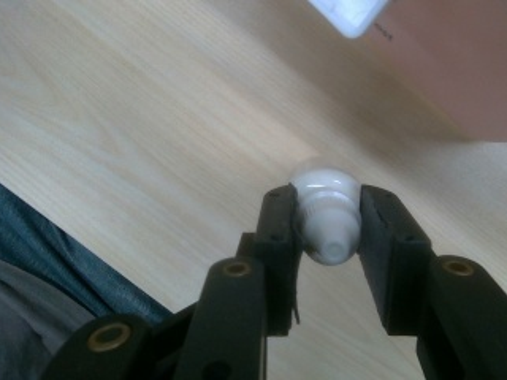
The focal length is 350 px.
1. the depth at the bottle? Measure in meters. Use a full sentence.
The z-distance from the camera to the bottle is 0.112 meters.
2. Grasp planning: width of the bottle? Measure in meters. Use a full sentence.
The bottle measures 0.018 meters across.
